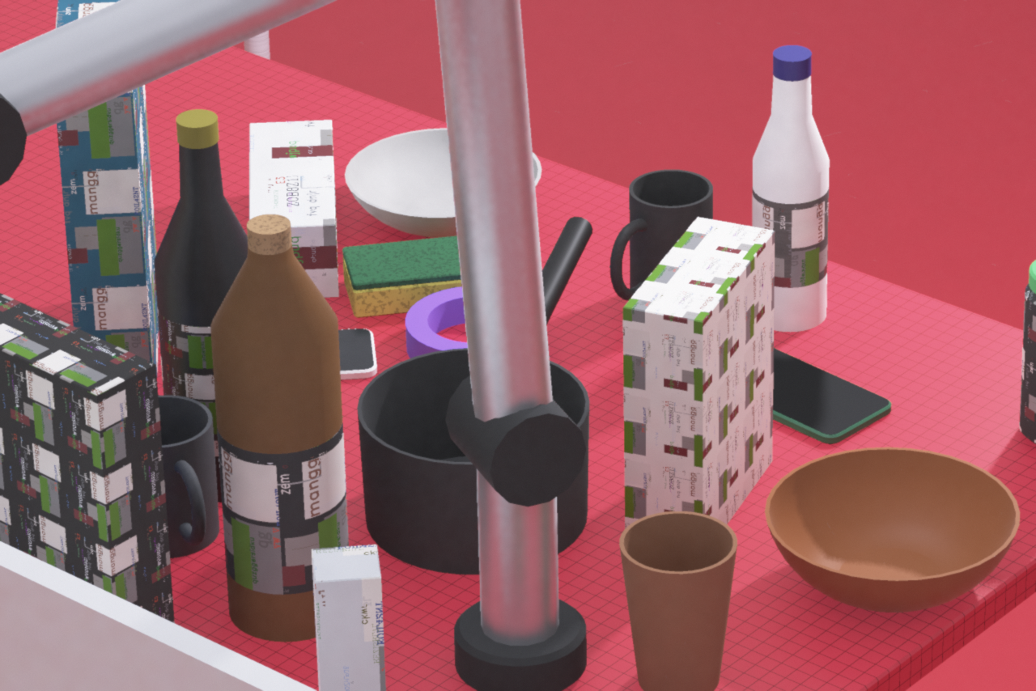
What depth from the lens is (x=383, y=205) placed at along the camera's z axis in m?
3.54

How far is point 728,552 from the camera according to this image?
2.89 m

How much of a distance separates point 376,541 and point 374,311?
1.128ft

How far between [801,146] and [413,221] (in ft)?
1.17

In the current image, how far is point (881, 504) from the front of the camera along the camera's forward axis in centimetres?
308.4

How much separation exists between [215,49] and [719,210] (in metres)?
2.60

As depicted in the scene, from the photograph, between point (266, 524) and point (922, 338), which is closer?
point (266, 524)

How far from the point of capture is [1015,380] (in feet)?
10.77

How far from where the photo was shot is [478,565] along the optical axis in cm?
304.9

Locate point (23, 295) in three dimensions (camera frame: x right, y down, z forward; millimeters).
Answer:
(-404, -41, 3436)

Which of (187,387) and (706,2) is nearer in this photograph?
(187,387)

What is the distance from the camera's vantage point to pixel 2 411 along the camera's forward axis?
2.86 meters

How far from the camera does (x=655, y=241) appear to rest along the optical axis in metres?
3.35

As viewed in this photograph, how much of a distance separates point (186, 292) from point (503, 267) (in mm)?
383

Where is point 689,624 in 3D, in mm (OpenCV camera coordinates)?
(117, 190, 2866)

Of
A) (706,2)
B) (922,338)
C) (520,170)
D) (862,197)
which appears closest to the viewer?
(520,170)

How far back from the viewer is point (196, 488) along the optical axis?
119.06 inches
